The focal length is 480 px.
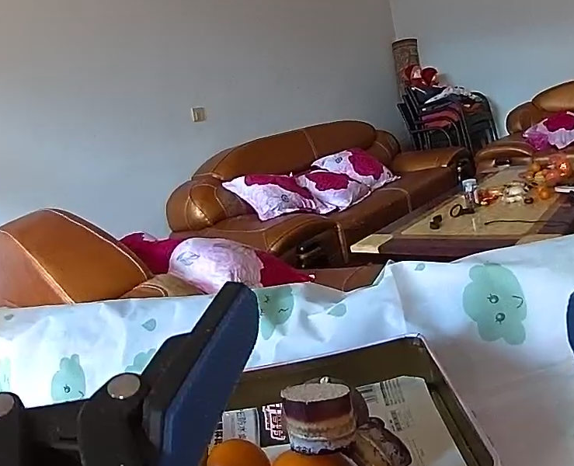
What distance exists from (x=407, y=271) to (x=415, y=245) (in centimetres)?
131.3

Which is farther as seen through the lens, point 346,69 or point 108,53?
point 346,69

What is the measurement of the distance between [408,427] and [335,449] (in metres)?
0.08

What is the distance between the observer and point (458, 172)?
11.222 ft

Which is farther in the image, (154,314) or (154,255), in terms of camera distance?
(154,255)

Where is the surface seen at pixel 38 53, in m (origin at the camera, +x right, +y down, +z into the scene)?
(-1.436, -0.887, 2.258)

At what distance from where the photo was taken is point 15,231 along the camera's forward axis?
53.52 inches

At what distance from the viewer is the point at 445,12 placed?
4.14 m

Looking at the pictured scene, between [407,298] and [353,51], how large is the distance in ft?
13.61

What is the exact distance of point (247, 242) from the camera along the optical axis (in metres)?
2.23

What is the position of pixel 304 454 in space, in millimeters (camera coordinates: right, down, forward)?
(3, 109, 218)

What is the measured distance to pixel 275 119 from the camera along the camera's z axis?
11.381 feet

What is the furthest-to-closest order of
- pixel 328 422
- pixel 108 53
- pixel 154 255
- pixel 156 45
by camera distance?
pixel 156 45, pixel 108 53, pixel 154 255, pixel 328 422

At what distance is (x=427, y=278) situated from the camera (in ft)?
1.15

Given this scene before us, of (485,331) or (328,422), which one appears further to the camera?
(485,331)

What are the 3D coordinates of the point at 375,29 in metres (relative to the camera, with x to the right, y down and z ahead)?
(0.820, -1.993, 4.339)

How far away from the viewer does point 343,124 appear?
368.4 centimetres

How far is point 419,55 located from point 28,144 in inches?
147.97

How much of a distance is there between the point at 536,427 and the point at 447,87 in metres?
4.29

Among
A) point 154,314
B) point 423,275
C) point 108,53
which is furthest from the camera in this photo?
point 108,53

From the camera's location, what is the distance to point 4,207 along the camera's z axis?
2181mm

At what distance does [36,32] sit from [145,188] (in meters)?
1.12

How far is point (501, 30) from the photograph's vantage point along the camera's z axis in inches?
150.18
